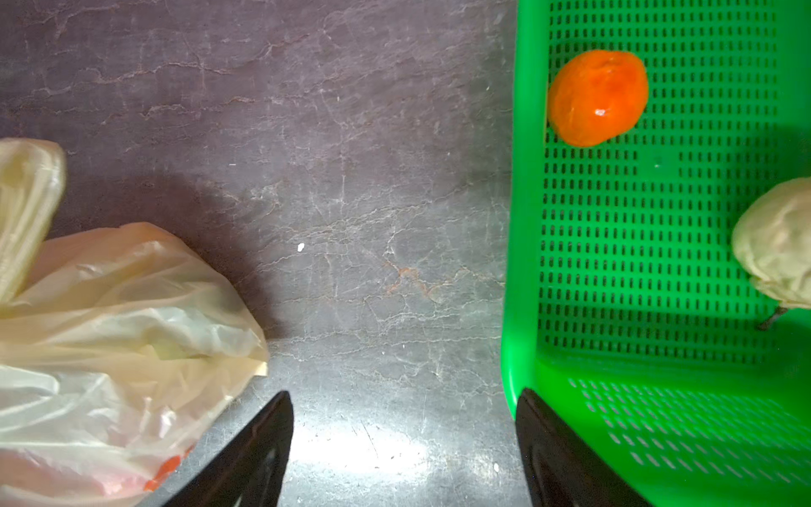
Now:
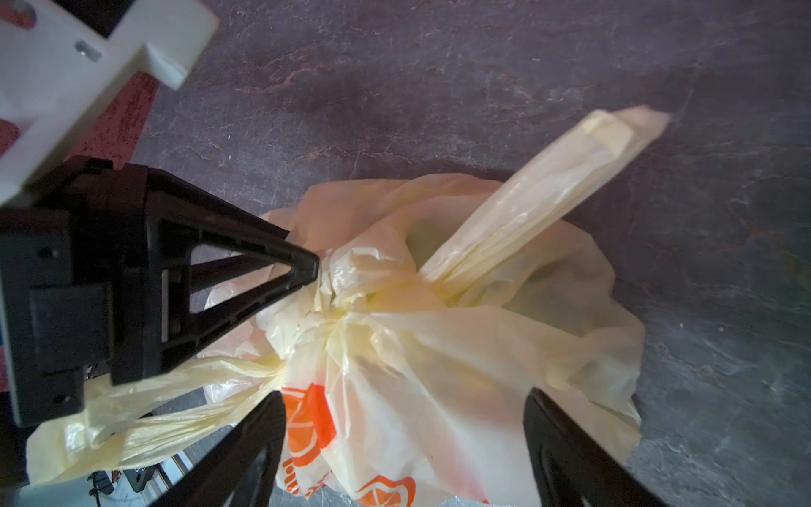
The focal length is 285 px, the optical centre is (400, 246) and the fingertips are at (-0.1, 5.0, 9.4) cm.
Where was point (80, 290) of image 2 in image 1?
out of view
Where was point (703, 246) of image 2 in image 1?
[379, 290]
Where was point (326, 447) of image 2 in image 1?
out of view
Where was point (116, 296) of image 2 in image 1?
out of view
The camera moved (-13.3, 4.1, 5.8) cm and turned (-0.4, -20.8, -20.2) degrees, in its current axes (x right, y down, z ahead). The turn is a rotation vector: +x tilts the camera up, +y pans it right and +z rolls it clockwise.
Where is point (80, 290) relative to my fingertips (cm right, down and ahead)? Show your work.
Same point in image 1: out of view, so can't triangulate
Depth by eye ≈ 9.4 cm
Right of the camera = (x - centre x) × depth / focal length = (80 - 400) × 9.4 / 285 = -10.6 cm
Down from the camera = (y - centre y) × depth / focal length = (290 - 246) × 9.4 / 285 = 1.5 cm
Offset = (right, down, depth) - fingertips = (-10.6, 1.5, 9.4) - (-0.1, 5.0, 9.4) = (-10.5, -3.5, 0.0) cm
Between the fingers? no
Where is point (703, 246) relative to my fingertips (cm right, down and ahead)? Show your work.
Same point in image 1: (379, 290)
Lens distortion: small
Corrected for the turn = (379, 290) rotated by (0.4, 20.8, 20.2) degrees = (468, 298)
Shift in x = 468 - 703 = -235 px
Pixels from centre = 468 - 400 = 68 px
Depth = (focal length × move right - pixels from centre × move ahead) / shift = (285 × (-13.3) - 68 × 5.8) / (-235) = (-3790.5 - 394.4) / (-235) = -4184.9 / (-235) = 17.8 cm
Right of the camera = (x - centre x) × depth / focal length = (703 - 400) × 17.8 / 285 = 18.9 cm
Down from the camera = (y - centre y) × depth / focal length = (246 - 246) × 17.8 / 285 = 0.0 cm
Offset = (right, down, depth) - fingertips = (18.9, 0.0, 17.8) - (-0.1, 5.0, 9.4) = (19.0, -5.0, 8.4) cm
Between the fingers? no
